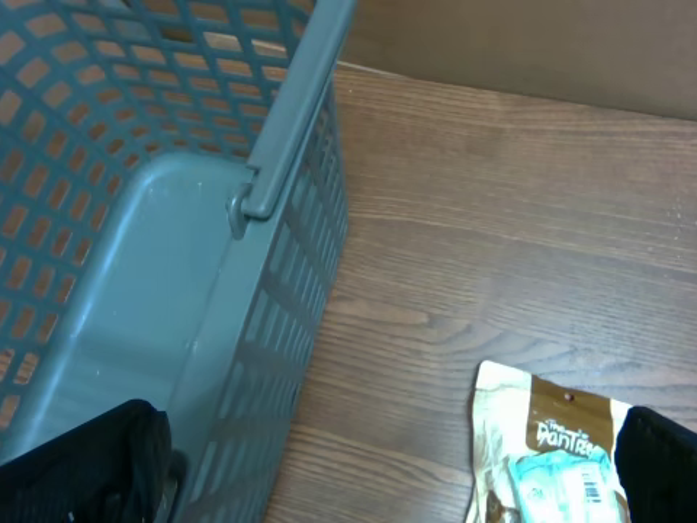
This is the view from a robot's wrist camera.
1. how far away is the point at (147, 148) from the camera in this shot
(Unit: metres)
0.489 m
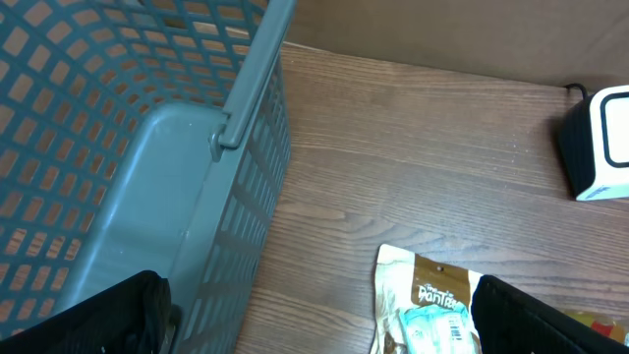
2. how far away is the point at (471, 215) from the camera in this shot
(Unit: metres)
0.419 m
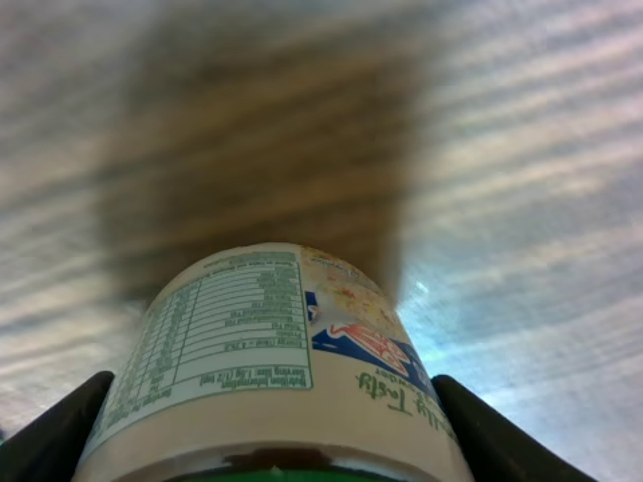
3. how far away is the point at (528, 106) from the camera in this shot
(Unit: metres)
0.095 m
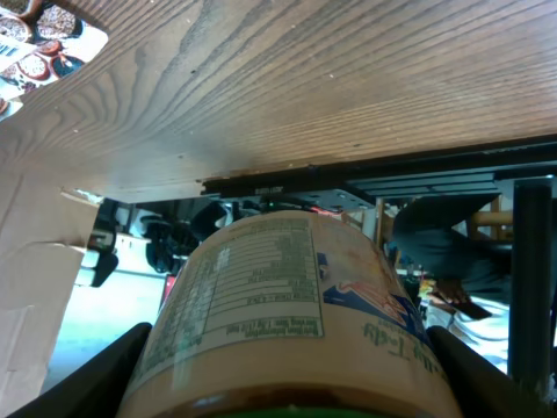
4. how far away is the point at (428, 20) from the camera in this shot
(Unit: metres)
0.163 m
